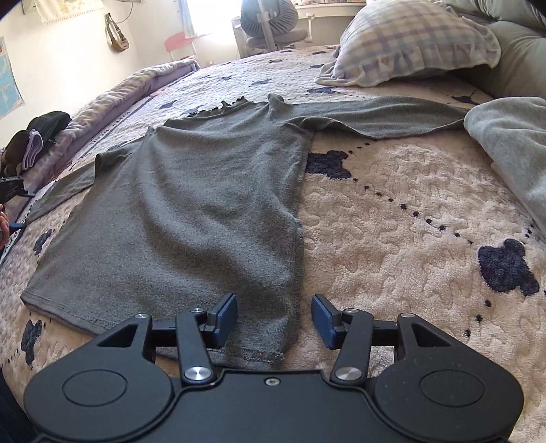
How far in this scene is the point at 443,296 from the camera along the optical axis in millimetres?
140

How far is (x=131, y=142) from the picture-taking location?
0.470 meters

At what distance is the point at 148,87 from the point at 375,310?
1255 millimetres

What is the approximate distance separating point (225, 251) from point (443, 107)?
1.202ft

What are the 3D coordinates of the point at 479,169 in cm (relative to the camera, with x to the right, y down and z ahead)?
(23.7, -8.1, 21.8)

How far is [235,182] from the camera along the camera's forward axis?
0.889ft

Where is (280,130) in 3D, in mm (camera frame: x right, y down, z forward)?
(8, -147, 322)

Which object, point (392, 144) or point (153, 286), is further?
point (392, 144)

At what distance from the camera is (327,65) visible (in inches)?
21.61

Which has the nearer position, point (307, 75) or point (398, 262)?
point (398, 262)

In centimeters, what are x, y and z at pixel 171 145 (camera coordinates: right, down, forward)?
(-17.4, -15.8, 38.6)

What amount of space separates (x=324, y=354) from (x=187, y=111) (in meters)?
0.628

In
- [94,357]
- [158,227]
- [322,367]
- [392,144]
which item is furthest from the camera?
[392,144]

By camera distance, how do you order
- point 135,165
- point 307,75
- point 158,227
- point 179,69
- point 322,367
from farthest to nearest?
point 179,69
point 307,75
point 135,165
point 158,227
point 322,367

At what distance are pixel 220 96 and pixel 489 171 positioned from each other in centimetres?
62.4

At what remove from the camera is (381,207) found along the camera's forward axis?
0.214 metres

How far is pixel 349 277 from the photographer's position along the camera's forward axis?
0.563 feet

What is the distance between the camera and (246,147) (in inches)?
12.61

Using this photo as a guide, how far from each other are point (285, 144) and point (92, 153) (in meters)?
0.579

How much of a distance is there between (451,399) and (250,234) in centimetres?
18.9

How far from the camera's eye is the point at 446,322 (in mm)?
127

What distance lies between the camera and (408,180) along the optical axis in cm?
22.7
